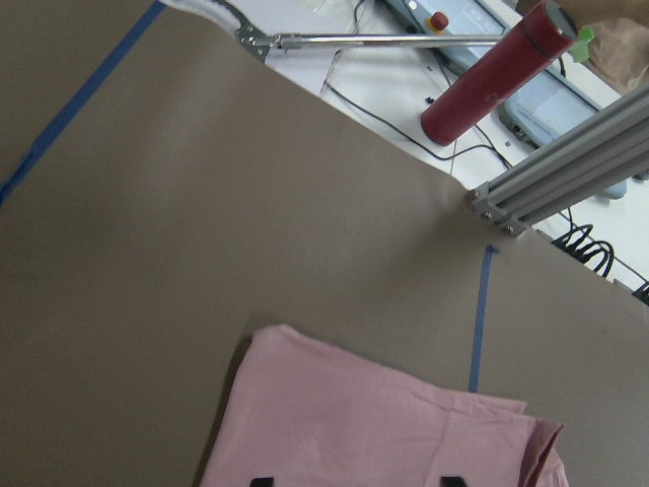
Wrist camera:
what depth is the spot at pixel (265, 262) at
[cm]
Maybe 37.4 cm.
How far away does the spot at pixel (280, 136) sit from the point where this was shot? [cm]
Close to 43.2 cm.
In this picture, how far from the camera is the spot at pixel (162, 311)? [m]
0.322 m.
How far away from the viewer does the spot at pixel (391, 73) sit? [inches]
Looks like 28.3 in.
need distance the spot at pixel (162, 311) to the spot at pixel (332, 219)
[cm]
About 16.9 cm, straight-line.
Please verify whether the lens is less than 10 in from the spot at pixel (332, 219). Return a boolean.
false
